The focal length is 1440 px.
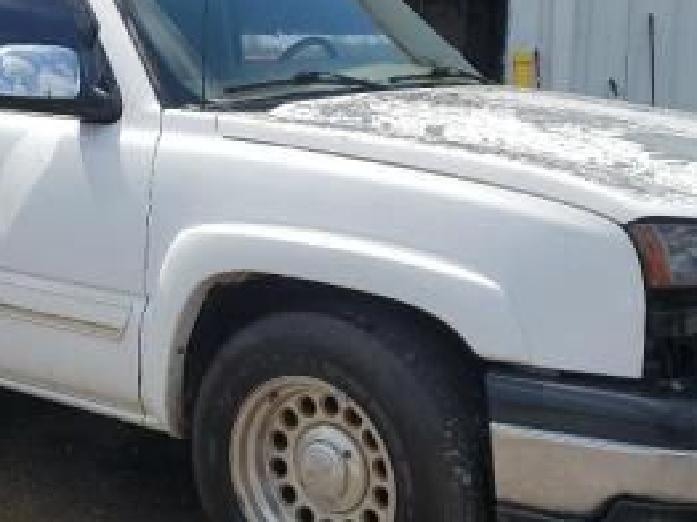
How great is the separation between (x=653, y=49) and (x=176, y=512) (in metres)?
6.79

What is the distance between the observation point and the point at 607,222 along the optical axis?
3253 mm

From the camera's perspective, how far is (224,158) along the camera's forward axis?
377 centimetres

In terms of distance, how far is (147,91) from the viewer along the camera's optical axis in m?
3.98

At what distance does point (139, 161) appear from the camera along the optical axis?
12.9 ft

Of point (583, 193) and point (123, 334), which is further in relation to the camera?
point (123, 334)

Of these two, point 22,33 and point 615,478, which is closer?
point 615,478

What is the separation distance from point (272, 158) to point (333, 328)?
1.56 feet

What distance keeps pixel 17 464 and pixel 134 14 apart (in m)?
1.80

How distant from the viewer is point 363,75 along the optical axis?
4.45 meters

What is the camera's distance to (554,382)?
3302 millimetres

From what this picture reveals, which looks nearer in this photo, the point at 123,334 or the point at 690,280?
the point at 690,280

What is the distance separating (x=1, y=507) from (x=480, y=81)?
6.93 feet

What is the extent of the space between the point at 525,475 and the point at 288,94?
138cm

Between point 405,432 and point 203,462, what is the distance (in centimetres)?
67

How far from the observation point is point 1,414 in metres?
5.67

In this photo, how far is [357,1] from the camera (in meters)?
4.91

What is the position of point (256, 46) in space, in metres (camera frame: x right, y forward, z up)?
(-0.28, 4.35, 0.65)

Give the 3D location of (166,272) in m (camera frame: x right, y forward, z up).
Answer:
(-0.49, 3.83, -0.03)

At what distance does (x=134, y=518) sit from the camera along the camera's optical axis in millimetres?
4585

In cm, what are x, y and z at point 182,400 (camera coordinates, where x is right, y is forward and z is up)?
(-46, 398, -39)
